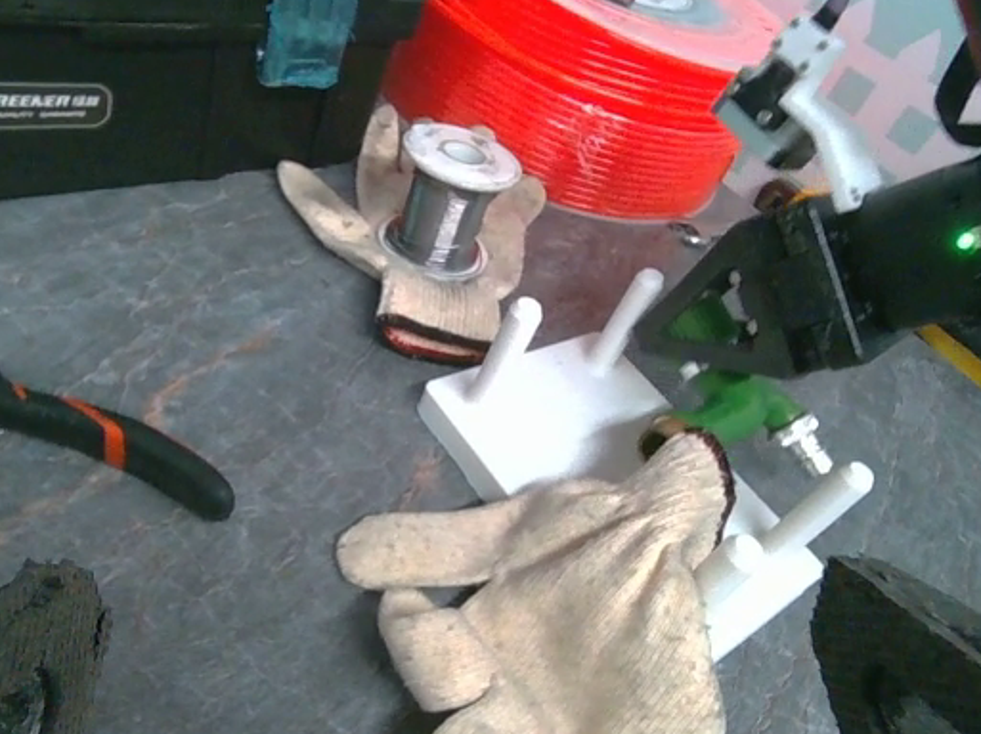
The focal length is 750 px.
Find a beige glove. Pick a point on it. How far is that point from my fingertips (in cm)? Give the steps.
Where the fingertips would meet: at (468, 635), depth ≈ 9.5 cm
Beige glove: at (578, 624), depth ≈ 25.7 cm
Forward = object depth - fingertip depth = 25.7 - 9.5 = 16.2 cm
Right of the fingertips ≈ 3.9 cm
Down from the fingertips ≈ 5.3 cm
Straight-line distance = sqrt(forward^2 + right^2 + down^2) = sqrt(16.2^2 + 3.9^2 + 5.3^2) = 17.5 cm
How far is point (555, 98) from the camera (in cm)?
46.9
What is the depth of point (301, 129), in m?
0.429
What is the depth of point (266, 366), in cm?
33.8
